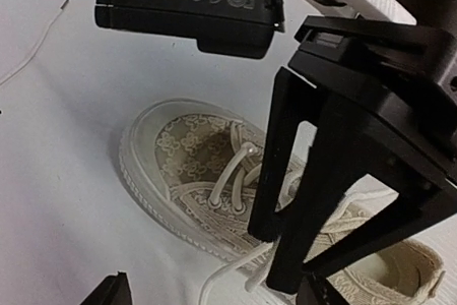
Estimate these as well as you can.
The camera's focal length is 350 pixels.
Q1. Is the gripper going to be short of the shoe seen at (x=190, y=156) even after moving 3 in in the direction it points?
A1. yes

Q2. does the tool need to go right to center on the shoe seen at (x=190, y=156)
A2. no

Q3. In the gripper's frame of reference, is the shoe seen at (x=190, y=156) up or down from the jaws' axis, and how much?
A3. down: 1.7 in

